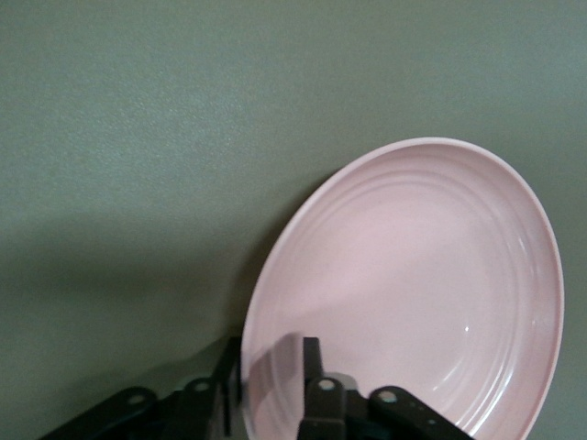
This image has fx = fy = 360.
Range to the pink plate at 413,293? 19.5cm
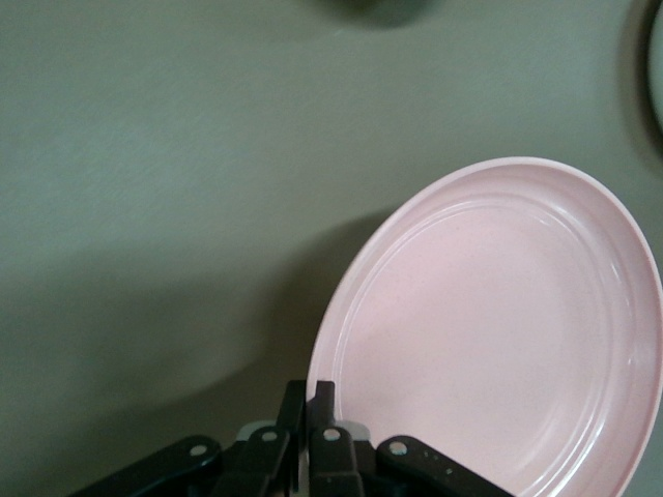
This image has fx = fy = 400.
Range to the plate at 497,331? 19.1cm
